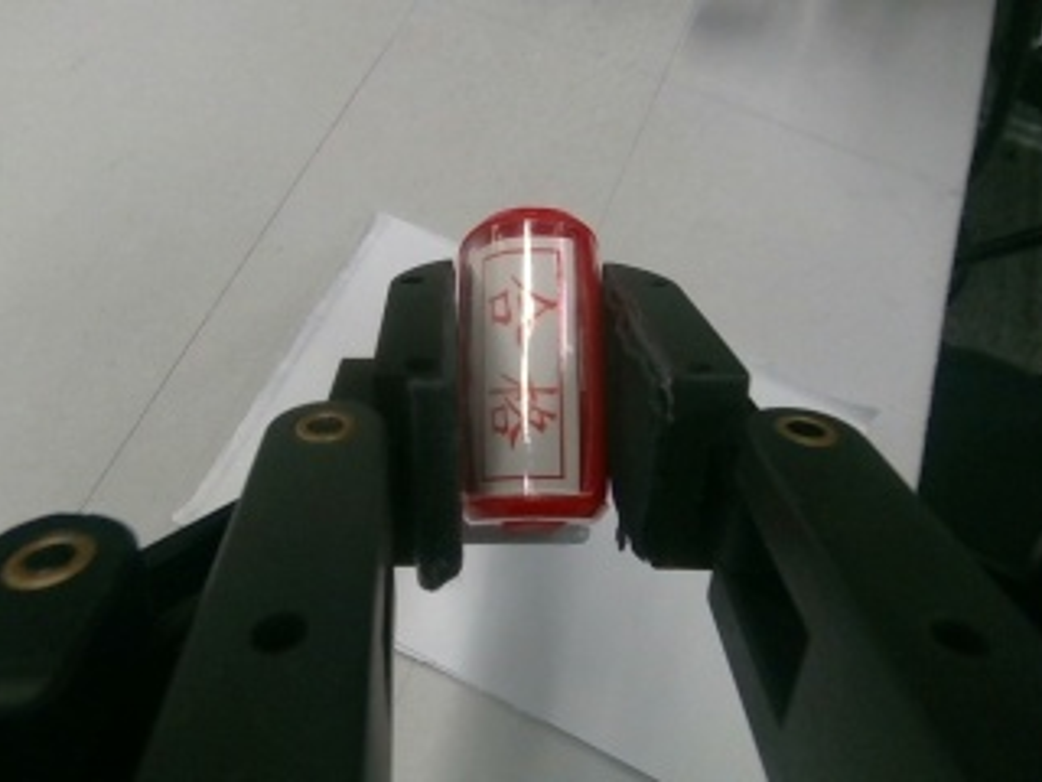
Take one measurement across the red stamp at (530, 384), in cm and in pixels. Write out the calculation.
Actual size ≈ 4.7 cm
Edge pixels: (527, 209), (534, 522)
Size in the image = √((534 − 527)² + (522 − 209)²) = 313 px
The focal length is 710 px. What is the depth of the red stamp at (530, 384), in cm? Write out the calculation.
Distance = focal length × actual size / size in the image = 710 × 4.7 / 313 = 10.7 cm
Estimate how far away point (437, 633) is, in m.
0.170
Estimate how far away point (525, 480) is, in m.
0.100
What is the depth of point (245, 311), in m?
0.201
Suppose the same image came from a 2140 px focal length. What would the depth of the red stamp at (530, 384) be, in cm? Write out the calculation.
Distance = focal length × actual size / size in the image = 2140 × 4.7 / 313 = 32.1 cm
